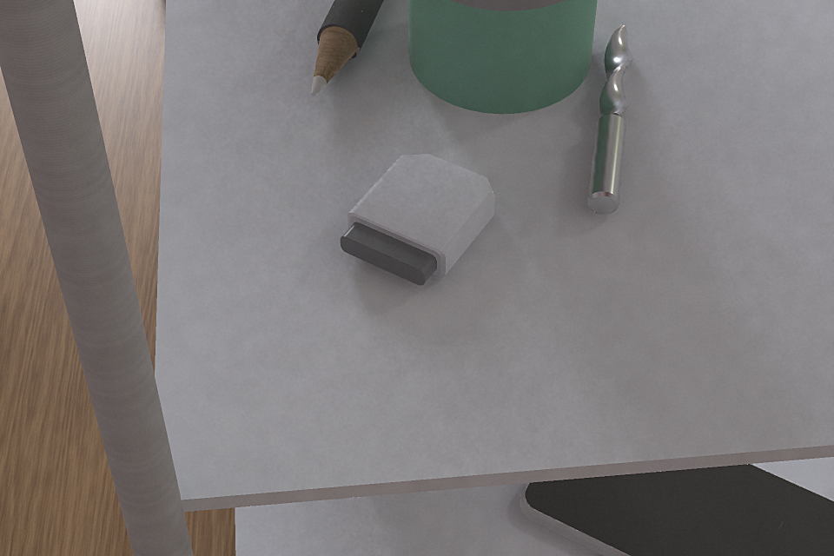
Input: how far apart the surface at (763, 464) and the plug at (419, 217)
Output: 31.2 cm
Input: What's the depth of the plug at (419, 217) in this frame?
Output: 41.0 cm
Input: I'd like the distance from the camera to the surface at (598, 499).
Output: 63.7 cm
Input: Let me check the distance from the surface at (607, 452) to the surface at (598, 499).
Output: 27.6 cm
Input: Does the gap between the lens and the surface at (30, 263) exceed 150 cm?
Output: Nope
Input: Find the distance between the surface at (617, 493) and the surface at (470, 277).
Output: 26.0 cm
